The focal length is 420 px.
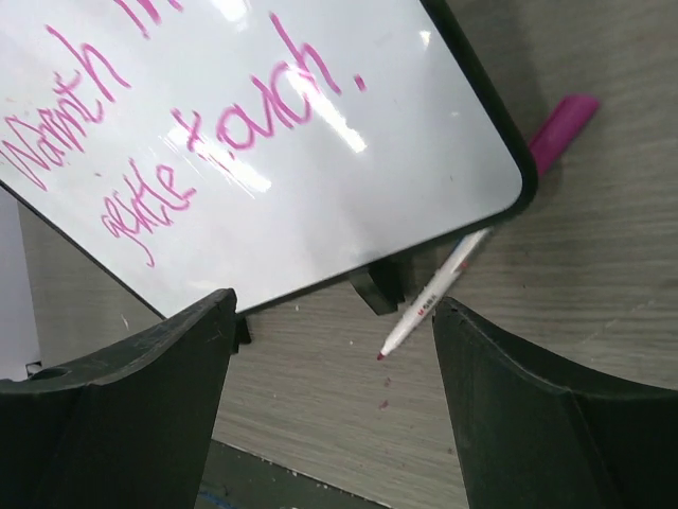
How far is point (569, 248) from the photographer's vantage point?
0.185m

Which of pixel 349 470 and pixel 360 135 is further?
pixel 349 470

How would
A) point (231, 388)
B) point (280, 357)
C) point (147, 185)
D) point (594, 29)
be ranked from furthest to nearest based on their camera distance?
point (231, 388), point (280, 357), point (147, 185), point (594, 29)

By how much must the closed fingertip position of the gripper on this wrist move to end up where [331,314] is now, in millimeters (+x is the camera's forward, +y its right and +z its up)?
(126, -4, -22)

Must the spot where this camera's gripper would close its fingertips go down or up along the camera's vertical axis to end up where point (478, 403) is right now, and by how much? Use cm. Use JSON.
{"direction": "down", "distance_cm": 1.9}

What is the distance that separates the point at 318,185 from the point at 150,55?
0.092 metres

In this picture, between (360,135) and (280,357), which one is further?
(280,357)

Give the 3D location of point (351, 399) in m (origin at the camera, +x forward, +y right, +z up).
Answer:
(0.273, 0.007, -0.096)

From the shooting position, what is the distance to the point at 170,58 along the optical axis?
0.178m

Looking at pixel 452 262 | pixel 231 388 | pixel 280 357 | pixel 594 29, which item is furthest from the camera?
pixel 231 388

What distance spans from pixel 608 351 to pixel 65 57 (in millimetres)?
283

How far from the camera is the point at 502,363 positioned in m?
0.087

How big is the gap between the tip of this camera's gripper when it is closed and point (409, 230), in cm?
6.8

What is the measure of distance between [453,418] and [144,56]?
0.624 ft

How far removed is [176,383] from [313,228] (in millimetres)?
131

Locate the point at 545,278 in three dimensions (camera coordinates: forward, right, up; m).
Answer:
(0.193, 0.096, -0.011)

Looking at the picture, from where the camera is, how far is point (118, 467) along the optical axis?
0.237 feet

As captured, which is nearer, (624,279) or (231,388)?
(624,279)

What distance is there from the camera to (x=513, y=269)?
201mm

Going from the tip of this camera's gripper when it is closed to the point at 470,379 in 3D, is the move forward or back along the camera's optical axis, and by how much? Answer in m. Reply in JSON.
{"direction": "back", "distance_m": 0.042}

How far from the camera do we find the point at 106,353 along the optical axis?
0.089 m

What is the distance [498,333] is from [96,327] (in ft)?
1.745

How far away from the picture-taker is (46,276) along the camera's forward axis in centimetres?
59.4

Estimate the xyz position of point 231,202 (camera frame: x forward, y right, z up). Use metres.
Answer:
(0.223, -0.059, 0.028)

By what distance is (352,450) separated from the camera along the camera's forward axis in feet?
0.913

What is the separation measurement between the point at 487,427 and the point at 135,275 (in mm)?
283

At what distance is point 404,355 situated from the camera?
9.64 inches
